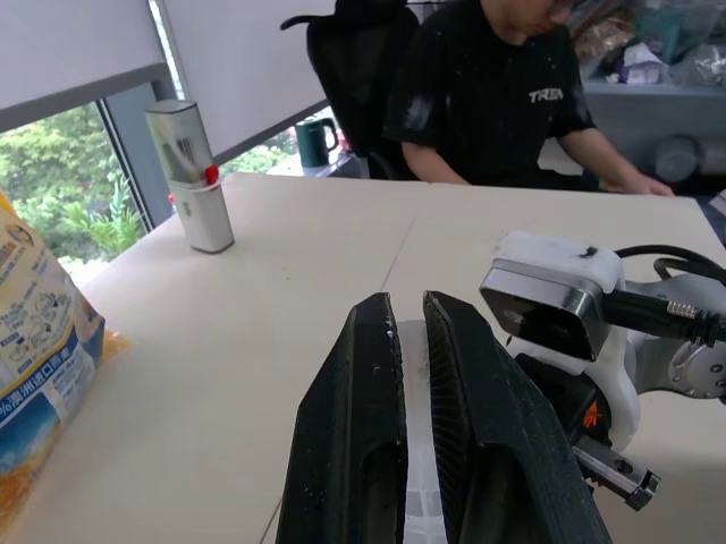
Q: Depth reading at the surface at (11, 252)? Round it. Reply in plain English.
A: The distance from the camera to the surface at (11, 252) is 13 inches.
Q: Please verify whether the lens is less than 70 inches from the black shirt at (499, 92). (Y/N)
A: Y
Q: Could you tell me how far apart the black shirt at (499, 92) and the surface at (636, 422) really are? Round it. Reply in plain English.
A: distance from the black shirt at (499, 92) to the surface at (636, 422) is roughly 33 inches
